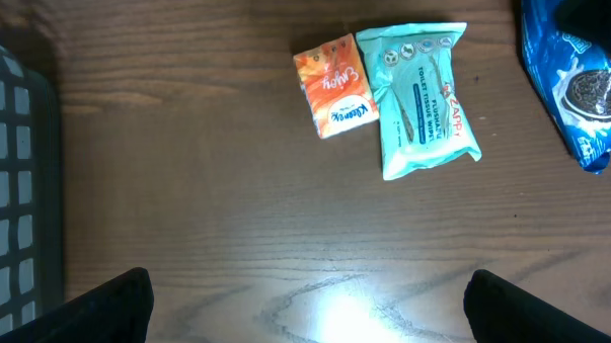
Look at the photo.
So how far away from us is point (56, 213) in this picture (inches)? 12.3 in
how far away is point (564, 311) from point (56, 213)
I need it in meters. 0.480 m
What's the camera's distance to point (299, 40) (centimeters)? 30.3 cm
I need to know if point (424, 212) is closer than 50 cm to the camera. yes
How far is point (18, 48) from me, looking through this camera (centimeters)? 32.1 cm
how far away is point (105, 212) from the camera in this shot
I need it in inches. 12.5 in
